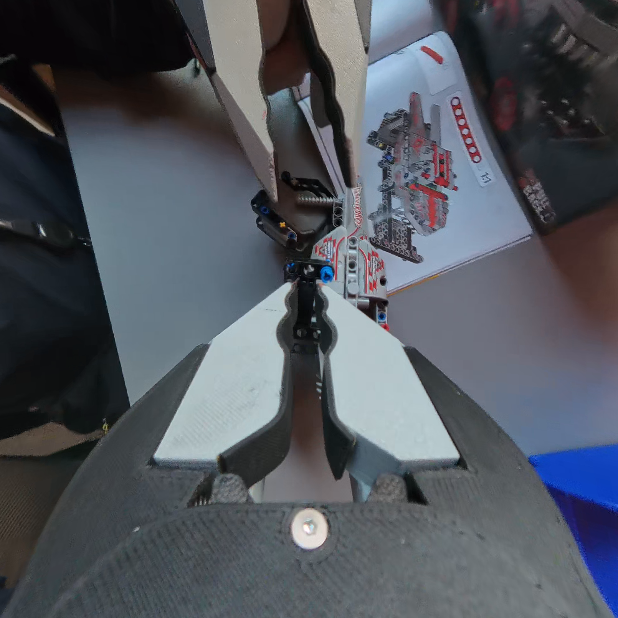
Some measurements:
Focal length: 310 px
<question>distance camera the spot at (x=18, y=137)
No need to be exact. Write numbers in words.</question>
<answer>thirty centimetres</answer>
<question>Which is at a greater distance from the camera, the spot at (x=230, y=472) or the spot at (x=565, y=291)?</question>
<answer>the spot at (x=565, y=291)</answer>
<question>In terms of distance from the camera, does the spot at (x=39, y=500) exceed the spot at (x=301, y=55)? True or false?</question>
<answer>true</answer>
<question>Guess how far the spot at (x=415, y=191) is from the lens. No need to be exact. Write numbers in words.</question>
<answer>twenty-six centimetres</answer>
<question>In three-dimensional space, how far apart are the spot at (x=301, y=55) and the spot at (x=258, y=327)? No need to be exact. Write numbers in words.</question>
<answer>nineteen centimetres</answer>
